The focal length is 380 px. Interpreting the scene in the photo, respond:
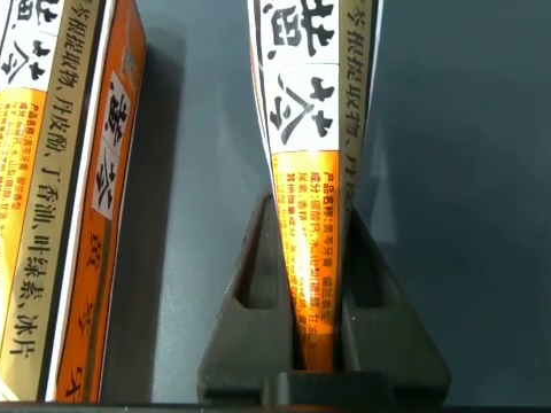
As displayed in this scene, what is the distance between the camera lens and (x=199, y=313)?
158 millimetres

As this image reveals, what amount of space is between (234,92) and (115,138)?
6.9 centimetres

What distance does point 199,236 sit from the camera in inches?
6.57

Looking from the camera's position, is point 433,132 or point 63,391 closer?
point 63,391

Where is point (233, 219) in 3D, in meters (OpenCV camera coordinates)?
(-0.019, 0.006, 0.169)

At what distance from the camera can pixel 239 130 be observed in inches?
7.24

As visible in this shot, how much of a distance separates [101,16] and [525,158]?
218mm

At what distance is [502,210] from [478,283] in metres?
0.04

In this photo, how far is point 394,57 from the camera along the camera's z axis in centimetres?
21.4

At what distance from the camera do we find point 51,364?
0.337ft

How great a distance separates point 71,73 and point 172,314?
0.10 m

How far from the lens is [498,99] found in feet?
0.72

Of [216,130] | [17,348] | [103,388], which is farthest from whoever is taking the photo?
[216,130]

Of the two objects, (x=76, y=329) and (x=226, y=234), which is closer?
(x=76, y=329)

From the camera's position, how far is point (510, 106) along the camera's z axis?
8.57 inches

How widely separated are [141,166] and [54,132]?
0.206ft

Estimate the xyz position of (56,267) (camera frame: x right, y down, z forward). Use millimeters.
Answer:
(-63, 18, 108)

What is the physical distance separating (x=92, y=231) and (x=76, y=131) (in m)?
0.03

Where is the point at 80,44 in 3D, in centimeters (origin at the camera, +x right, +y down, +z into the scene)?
(-6.2, -5.2, 12.0)

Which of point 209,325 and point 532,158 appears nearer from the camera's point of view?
point 209,325

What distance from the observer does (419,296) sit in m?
0.18

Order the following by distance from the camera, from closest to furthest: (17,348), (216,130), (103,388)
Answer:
(17,348), (103,388), (216,130)

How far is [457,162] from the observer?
203 millimetres
